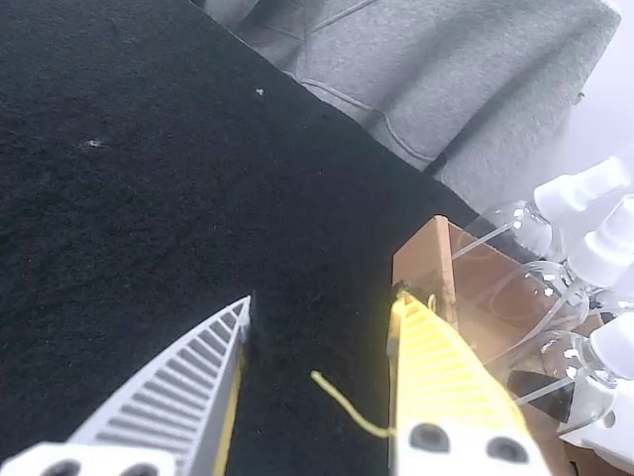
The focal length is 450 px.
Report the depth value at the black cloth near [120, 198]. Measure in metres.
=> around 0.255 metres
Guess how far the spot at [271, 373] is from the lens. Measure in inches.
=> around 8.9 inches
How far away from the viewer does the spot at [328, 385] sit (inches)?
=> around 9.4 inches
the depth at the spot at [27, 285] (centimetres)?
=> around 20.0 centimetres
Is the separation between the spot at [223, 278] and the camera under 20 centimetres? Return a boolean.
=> false
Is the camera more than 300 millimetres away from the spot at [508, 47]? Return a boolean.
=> true
